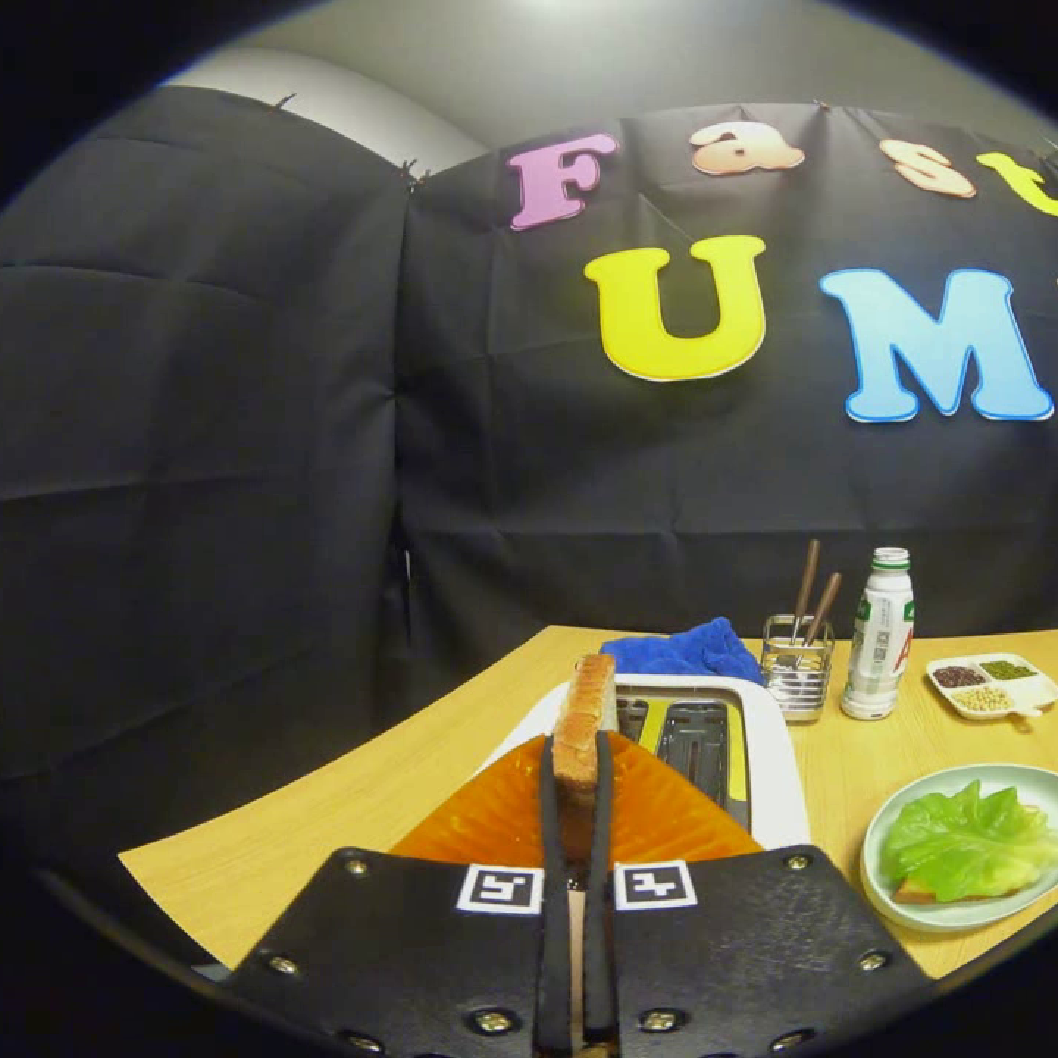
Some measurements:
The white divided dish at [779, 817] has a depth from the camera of 11.3 centimeters.
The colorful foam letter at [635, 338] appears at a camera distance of 70.1 centimeters.
